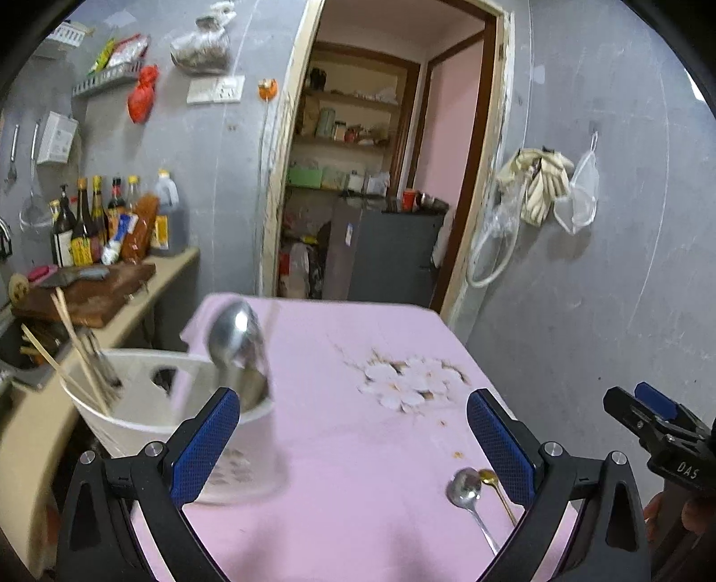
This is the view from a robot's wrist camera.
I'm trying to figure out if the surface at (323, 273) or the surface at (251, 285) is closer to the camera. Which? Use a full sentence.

From the camera's viewpoint, the closer of the surface at (323, 273) and the surface at (251, 285) is the surface at (251, 285).

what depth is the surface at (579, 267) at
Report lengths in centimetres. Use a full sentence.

The image puts the surface at (579, 267) at a depth of 59.1 centimeters.

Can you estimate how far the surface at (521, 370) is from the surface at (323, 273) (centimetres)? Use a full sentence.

Measured point to point, the surface at (323, 273) and the surface at (521, 370) are 133.8 centimeters apart.

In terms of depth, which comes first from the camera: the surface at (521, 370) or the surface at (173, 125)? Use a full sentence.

Between the surface at (521, 370) and the surface at (173, 125), the one that comes first in depth is the surface at (173, 125).

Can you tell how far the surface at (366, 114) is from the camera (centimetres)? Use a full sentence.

Looking through the camera, the surface at (366, 114) is about 175.7 centimeters away.

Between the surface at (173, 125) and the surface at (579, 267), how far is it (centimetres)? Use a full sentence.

Measured in 3D, the distance from the surface at (579, 267) to the surface at (173, 125) is 125.9 centimeters.

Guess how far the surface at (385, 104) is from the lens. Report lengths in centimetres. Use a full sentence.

The image puts the surface at (385, 104) at a depth of 164.6 centimeters.

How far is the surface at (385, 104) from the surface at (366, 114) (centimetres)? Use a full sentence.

The straight-line distance between the surface at (385, 104) and the surface at (366, 114) is 18.1 centimeters.

